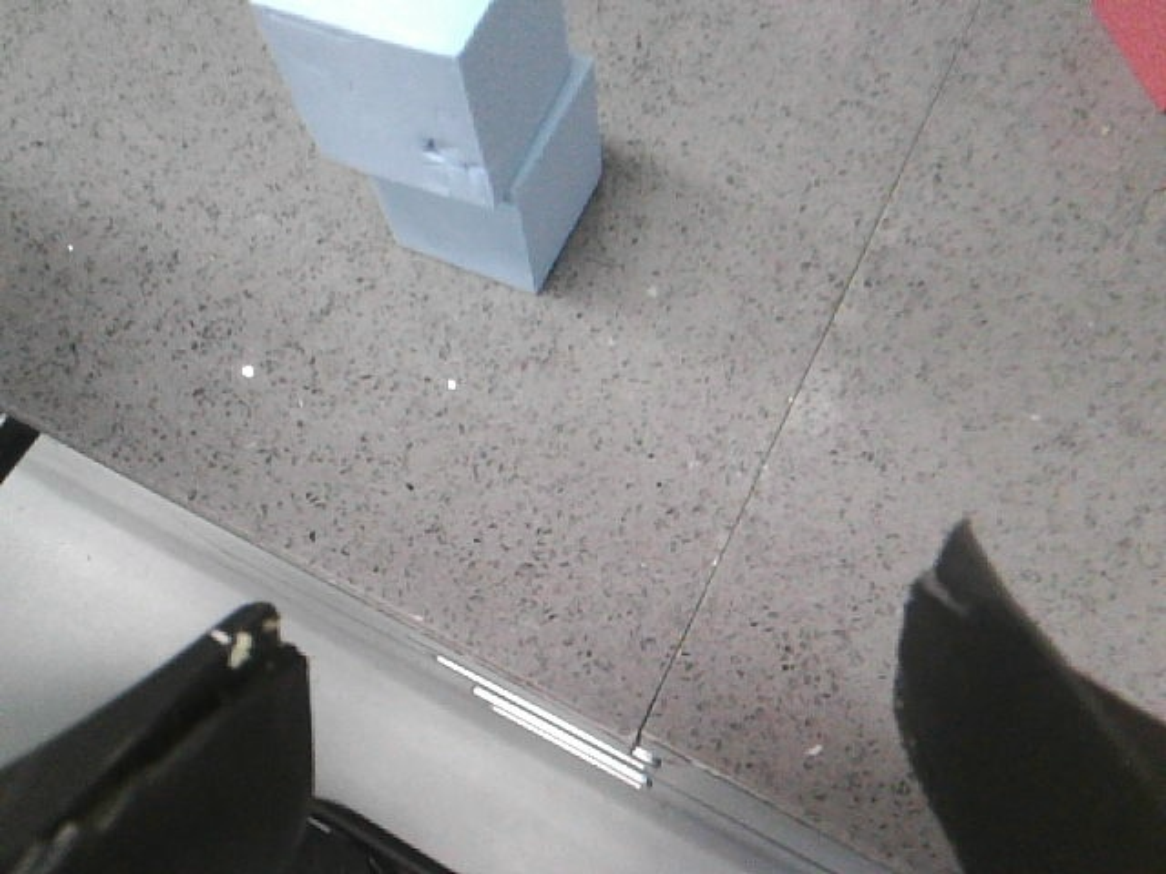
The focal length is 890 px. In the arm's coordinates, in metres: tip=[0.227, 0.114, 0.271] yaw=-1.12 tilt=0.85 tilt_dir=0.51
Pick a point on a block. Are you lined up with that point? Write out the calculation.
Block: at (427, 95)
Spot straight below the gripper: (637, 788)
Offset right in the image ~ -0.045 m
Offset up in the image ~ 0.157 m
Image right, in the arm's axes = (cos(yaw), sin(yaw)) = (cos(-1.12), sin(-1.12)) = (0.436, -0.900)
Image up, in the arm's axes = (-sin(yaw), cos(yaw)) = (0.900, 0.436)
Move = offset right * image right + offset up * image up = -0.045 * (0.436, -0.900) + 0.157 * (0.900, 0.436) = (0.122, 0.109) m
New position = tip + move = (0.227, 0.114) + (0.122, 0.109) = (0.349, 0.223) m
Distance to move = sqrt(0.122**2 + 0.109**2) = 0.164 m
Lined up (within 0.02 m)? 0.164 >= 0.02, so no
